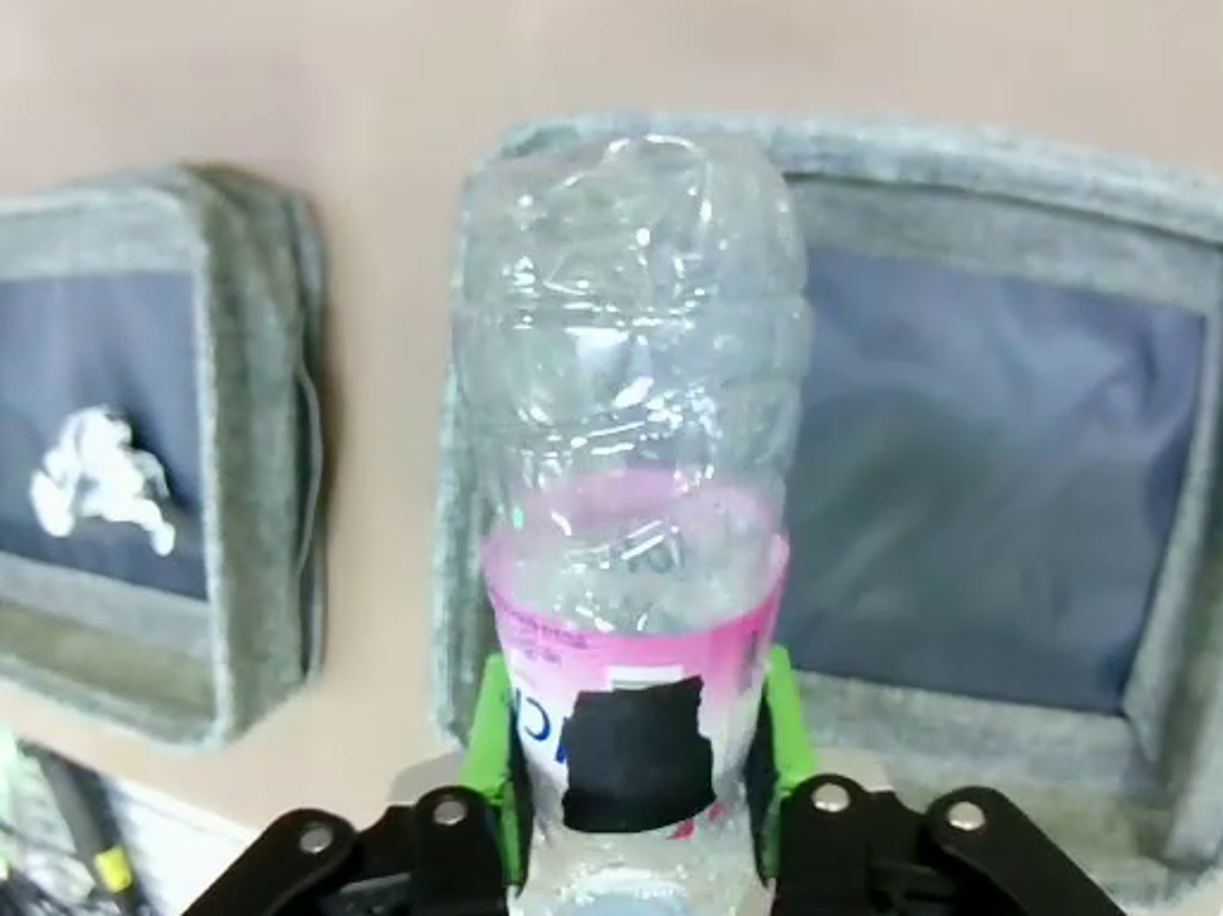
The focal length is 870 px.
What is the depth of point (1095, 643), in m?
0.283
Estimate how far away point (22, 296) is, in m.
0.381
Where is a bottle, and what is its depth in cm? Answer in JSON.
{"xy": [631, 310], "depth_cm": 9.4}
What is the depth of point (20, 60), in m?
0.359
